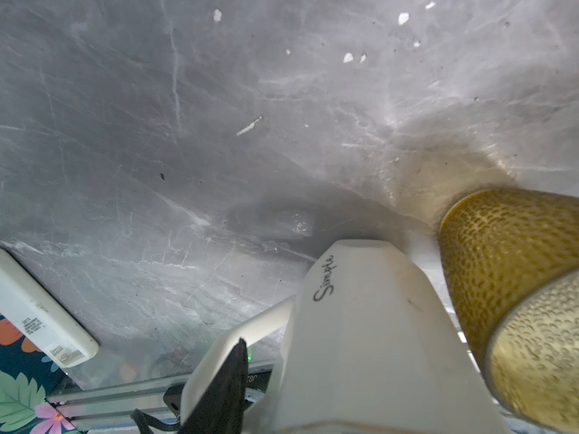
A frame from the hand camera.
If I'm looking through this camera, how far away is the spot at pixel column 463, row 186? Roughly is fine. Use a full sentence.
The estimated depth of the spot at pixel column 463, row 186 from the camera is 13 cm.
Taking depth into account, what's the distance between the white remote at column 30, row 307 and the spot at pixel column 463, row 186? Roughly is fine. Use a full sentence.
As the crow flies, the white remote at column 30, row 307 to the spot at pixel column 463, row 186 is 37 cm.
Guess how far the white remote at column 30, row 307 is from the lens. Roughly is fine. Use a full sentence.
The white remote at column 30, row 307 appears at a camera distance of 23 cm.
Tell me by how much the spot at pixel column 154, row 206 is farther from the camera than the spot at pixel column 337, row 177. Roughly is fine. Use a full sentence.
Behind the spot at pixel column 337, row 177, at a greater camera distance, sits the spot at pixel column 154, row 206, by 3 cm.
From the camera's point of view, which is nearer: the spot at pixel column 357, row 351 or the spot at pixel column 518, row 41? Use a full sentence.
Measured from the camera, the closer of the spot at pixel column 357, row 351 and the spot at pixel column 518, row 41 is the spot at pixel column 357, row 351.
How much distance separates the camera from the spot at pixel column 514, row 282? Roughly is fine. Use a full sentence.
The distance between the lens and the spot at pixel column 514, row 282 is 7 cm.
Straight-line distance, the spot at pixel column 357, row 351 to the spot at pixel column 514, row 282? Roughly is fine. Use a full sentence.
The segment joining the spot at pixel column 357, row 351 and the spot at pixel column 514, row 282 has a length of 5 cm.
How far does the camera sit from the spot at pixel column 257, row 195? Roughly is fine. Use a full sentence.
The spot at pixel column 257, row 195 sits 16 cm from the camera.
